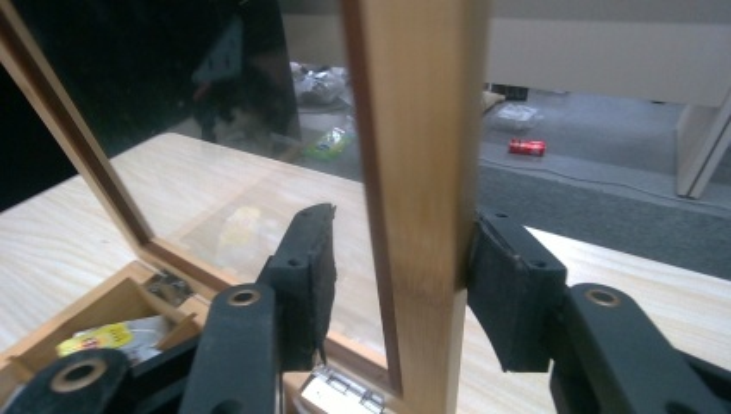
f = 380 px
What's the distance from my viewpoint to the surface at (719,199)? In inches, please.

Roughly 48.0 in

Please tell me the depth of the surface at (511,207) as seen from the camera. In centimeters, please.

Roughly 129.7 cm

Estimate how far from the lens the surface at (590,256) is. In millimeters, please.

Roughly 315 mm

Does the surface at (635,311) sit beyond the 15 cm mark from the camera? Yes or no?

No

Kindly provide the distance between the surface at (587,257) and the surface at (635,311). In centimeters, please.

Roughly 28.9 cm

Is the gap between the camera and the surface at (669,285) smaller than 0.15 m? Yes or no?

No

